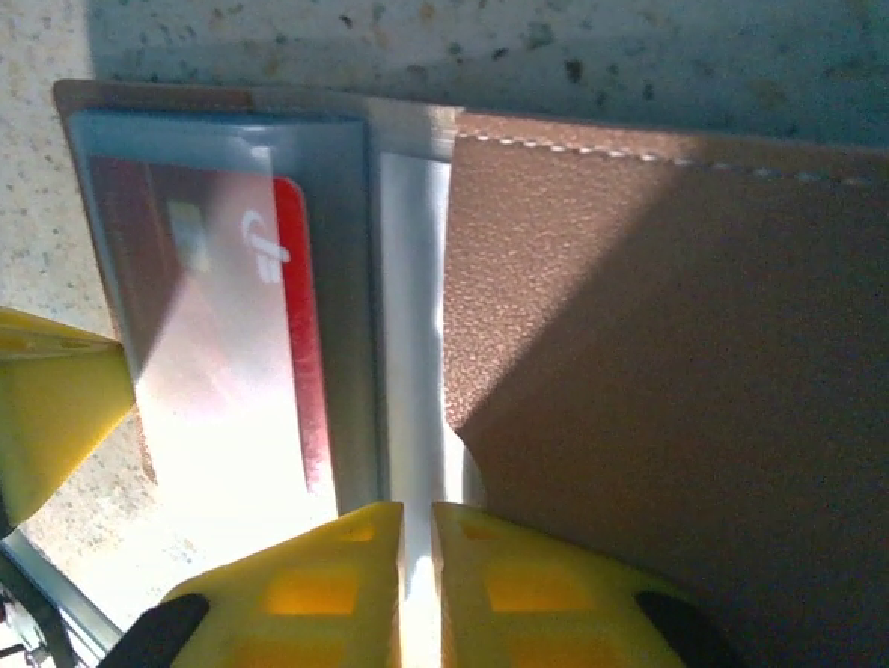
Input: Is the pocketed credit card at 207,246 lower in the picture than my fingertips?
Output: No.
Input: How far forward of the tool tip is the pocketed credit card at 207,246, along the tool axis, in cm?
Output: Around 1.9 centimeters to go.
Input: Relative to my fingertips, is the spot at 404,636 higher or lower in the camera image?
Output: In the camera image, the spot at 404,636 appears lower than the fingertips.
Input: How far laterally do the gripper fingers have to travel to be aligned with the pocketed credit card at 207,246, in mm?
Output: My estimate is 33 millimeters left.
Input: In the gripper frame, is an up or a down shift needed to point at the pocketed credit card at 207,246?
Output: You'd move up.
